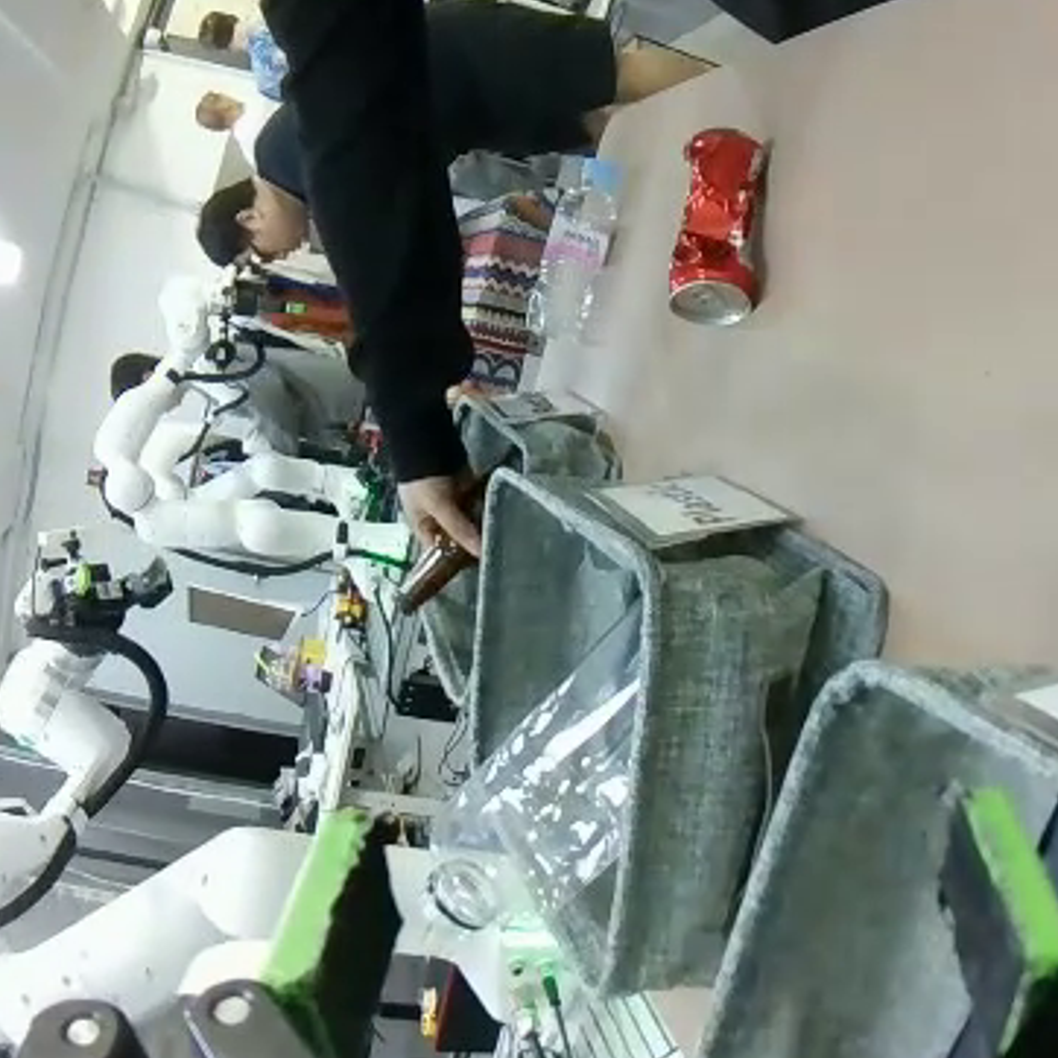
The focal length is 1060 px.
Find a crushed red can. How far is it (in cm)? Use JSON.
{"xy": [714, 273], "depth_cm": 62.1}
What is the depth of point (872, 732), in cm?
33.6
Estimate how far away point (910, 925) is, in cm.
36.5
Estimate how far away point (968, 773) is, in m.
0.350
